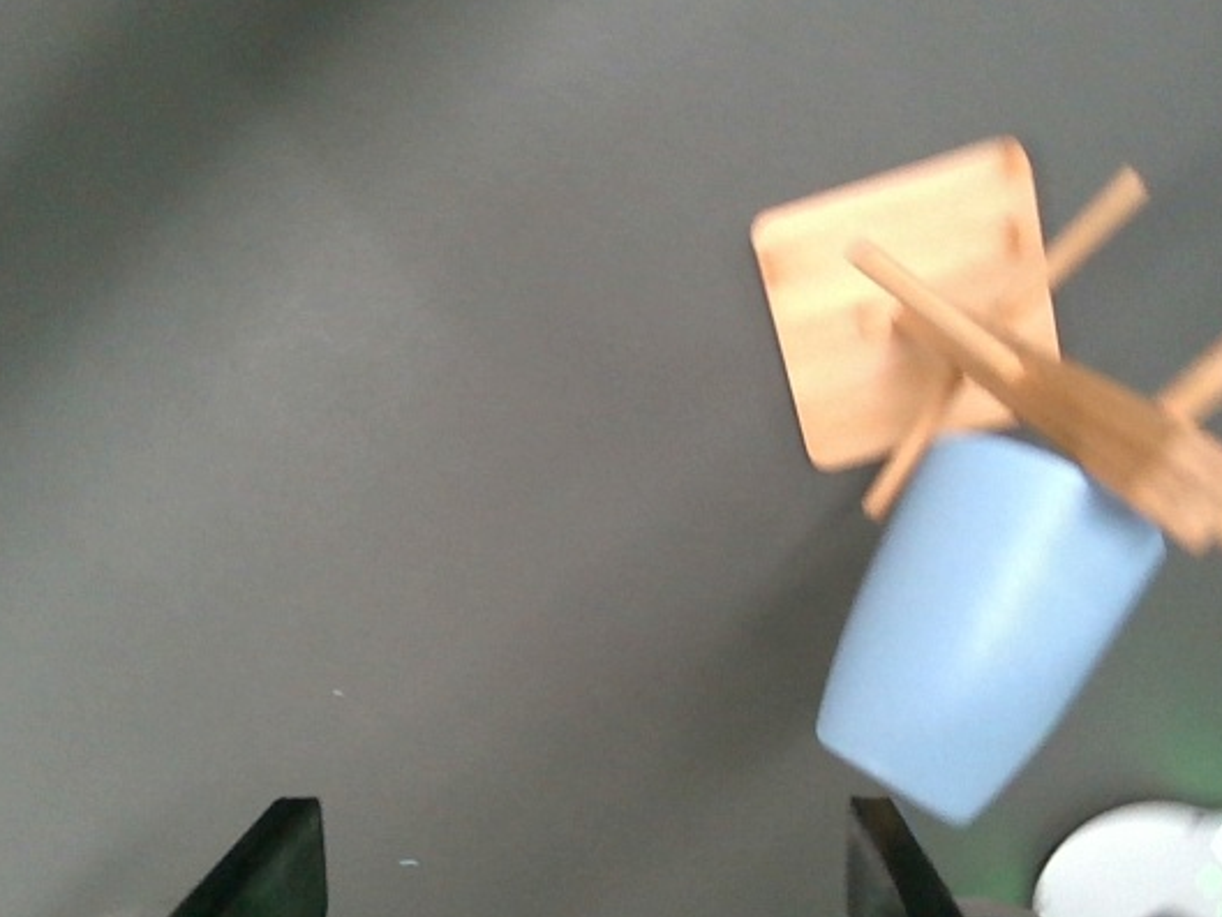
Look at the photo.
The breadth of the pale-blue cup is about 2.8 in.
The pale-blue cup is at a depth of 10.1 in.
